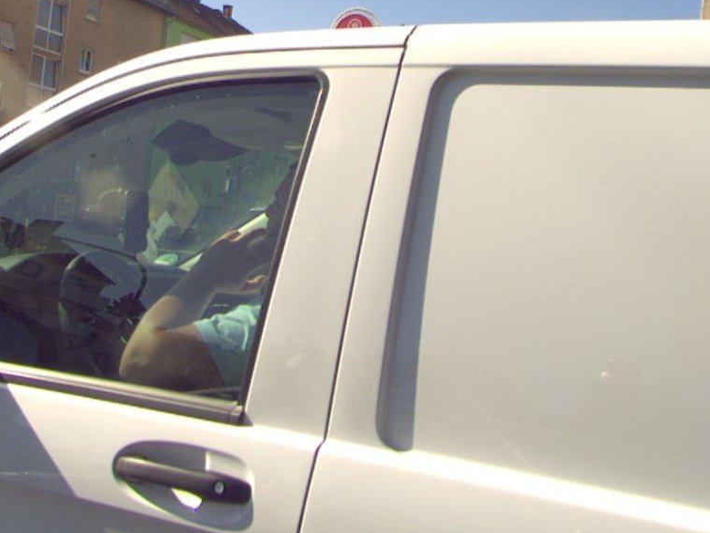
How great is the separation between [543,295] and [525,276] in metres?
0.04

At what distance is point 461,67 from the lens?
1.33 m

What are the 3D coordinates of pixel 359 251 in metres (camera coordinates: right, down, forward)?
(0.00, -0.02, 1.47)

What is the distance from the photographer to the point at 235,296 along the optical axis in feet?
10.5

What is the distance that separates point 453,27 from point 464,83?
0.10 meters

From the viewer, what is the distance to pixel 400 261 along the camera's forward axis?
65.1 inches

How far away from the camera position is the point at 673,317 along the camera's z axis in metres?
1.51

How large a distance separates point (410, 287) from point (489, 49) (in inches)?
19.6

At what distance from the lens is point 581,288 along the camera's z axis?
5.13ft

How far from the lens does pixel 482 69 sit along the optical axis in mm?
1334

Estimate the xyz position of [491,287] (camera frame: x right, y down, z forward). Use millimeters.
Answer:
(223, 32, 1608)

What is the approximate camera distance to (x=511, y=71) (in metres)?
1.30

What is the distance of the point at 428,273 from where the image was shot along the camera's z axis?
1623 mm

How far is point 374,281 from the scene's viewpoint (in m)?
1.66

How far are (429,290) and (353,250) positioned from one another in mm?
228

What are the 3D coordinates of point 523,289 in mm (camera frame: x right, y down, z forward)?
(270, 33, 1584)

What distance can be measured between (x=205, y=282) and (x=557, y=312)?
1716 millimetres
